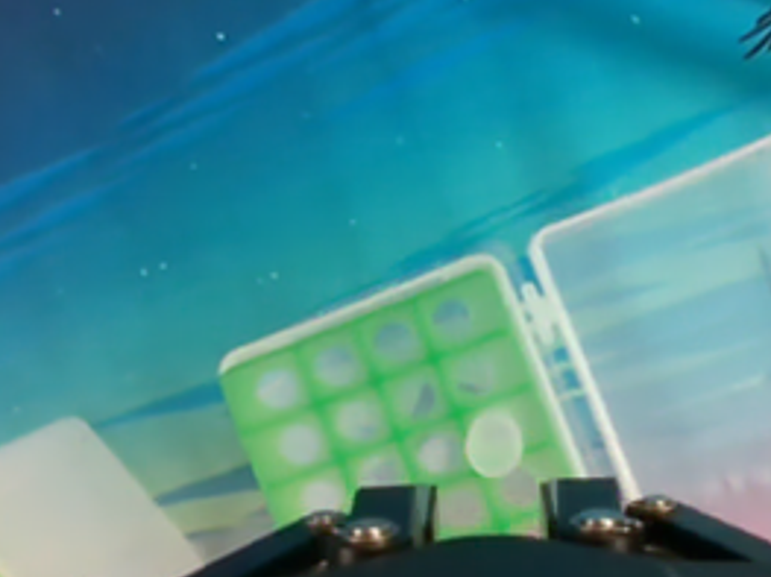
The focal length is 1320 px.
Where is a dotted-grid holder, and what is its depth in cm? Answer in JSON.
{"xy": [391, 396], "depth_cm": 37.4}
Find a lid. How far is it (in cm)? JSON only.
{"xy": [757, 411], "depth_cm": 50.0}
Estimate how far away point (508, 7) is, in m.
0.500
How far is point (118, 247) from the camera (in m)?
0.511
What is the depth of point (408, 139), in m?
0.505
